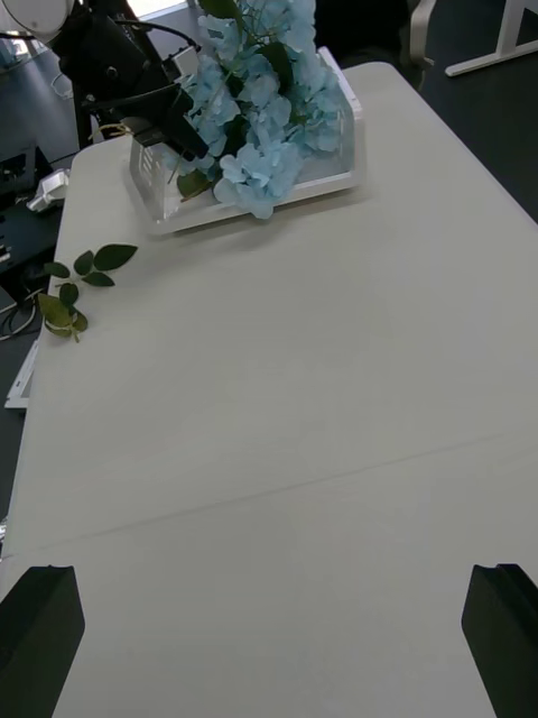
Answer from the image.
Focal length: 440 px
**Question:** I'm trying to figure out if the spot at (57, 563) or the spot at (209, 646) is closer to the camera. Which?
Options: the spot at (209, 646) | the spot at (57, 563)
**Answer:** the spot at (209, 646)

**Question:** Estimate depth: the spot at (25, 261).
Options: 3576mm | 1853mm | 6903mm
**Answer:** 1853mm

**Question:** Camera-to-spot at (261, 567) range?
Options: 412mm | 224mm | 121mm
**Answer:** 412mm

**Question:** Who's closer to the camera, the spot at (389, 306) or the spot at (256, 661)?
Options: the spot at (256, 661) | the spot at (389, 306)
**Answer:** the spot at (256, 661)

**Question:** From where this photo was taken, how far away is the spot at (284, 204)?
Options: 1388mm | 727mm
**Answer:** 727mm

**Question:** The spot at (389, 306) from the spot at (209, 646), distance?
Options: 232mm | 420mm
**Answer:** 420mm

